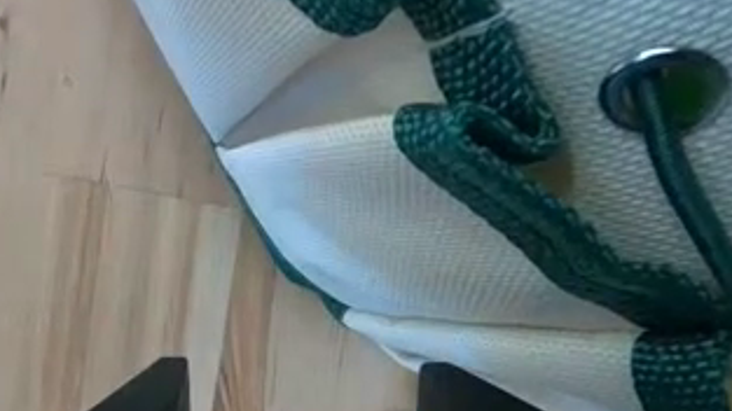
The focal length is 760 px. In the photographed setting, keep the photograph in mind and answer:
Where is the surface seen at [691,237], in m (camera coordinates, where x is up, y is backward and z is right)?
(-0.004, -0.092, 0.036)

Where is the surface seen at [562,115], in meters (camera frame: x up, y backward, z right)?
(0.010, -0.090, 0.021)

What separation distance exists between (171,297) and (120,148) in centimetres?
3.5

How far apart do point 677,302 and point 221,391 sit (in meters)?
0.104

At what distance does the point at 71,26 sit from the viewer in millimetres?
157

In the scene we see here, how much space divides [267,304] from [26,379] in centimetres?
5.7

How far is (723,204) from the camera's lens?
8.9cm

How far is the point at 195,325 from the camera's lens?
0.167 m

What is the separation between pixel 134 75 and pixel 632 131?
0.111 metres

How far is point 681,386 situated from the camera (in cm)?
9.7

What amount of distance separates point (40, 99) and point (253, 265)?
0.060m

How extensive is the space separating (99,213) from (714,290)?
0.115 meters

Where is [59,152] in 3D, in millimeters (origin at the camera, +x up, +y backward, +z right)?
(11, -154, -65)

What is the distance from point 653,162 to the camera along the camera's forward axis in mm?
88

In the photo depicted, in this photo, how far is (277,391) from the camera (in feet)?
0.576

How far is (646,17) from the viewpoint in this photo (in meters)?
0.079

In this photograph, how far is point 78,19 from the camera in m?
0.158

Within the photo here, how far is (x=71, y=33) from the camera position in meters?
0.157
